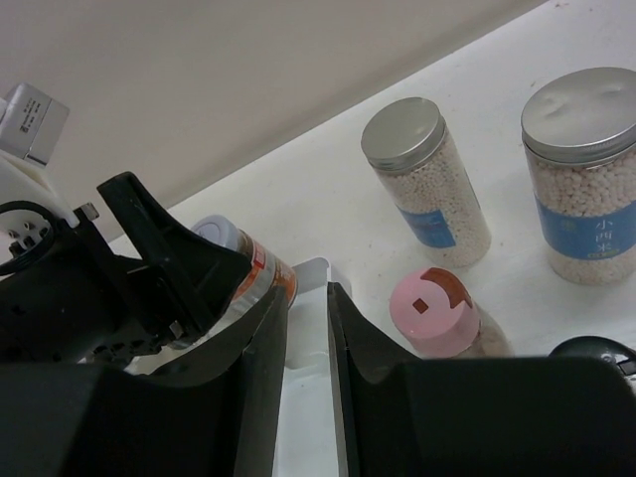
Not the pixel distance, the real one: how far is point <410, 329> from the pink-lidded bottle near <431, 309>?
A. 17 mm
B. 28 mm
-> A
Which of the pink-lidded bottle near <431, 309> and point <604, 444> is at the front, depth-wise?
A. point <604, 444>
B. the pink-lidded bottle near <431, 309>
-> A
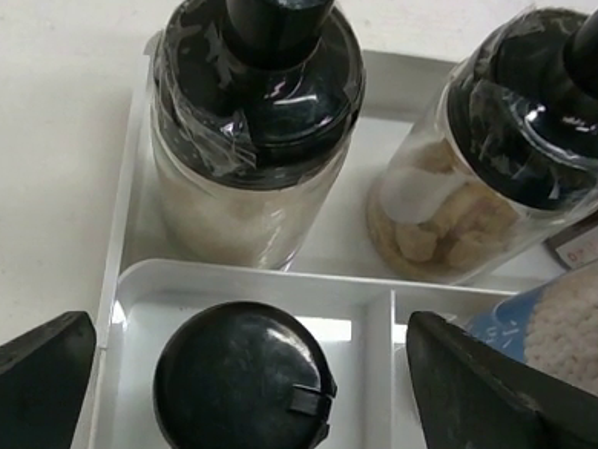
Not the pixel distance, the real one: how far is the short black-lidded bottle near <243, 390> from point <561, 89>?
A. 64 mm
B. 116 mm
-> B
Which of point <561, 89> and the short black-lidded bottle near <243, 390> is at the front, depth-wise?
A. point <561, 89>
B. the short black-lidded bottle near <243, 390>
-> B
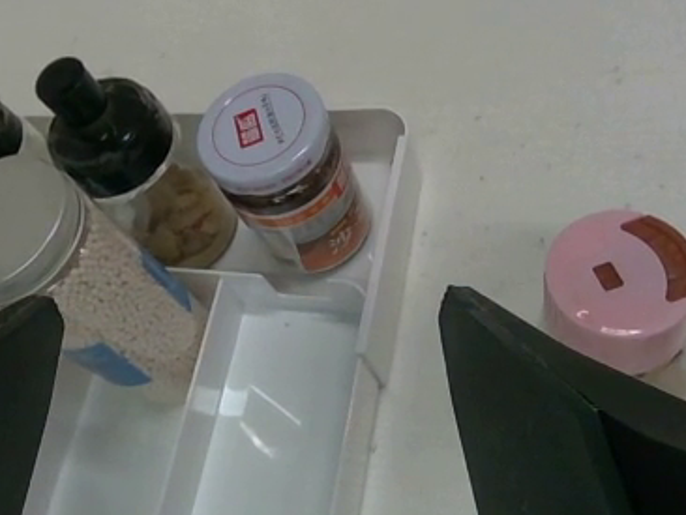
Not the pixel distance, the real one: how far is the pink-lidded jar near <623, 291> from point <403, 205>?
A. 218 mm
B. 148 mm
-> B
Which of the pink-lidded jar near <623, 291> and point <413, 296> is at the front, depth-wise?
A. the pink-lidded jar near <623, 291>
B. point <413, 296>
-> A
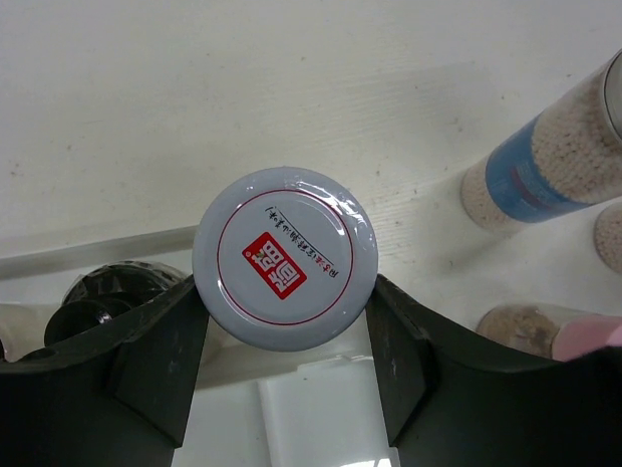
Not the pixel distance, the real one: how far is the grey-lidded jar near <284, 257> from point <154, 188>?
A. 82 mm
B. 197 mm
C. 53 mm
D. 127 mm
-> B
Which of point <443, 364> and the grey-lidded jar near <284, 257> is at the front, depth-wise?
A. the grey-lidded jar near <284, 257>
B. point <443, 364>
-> B
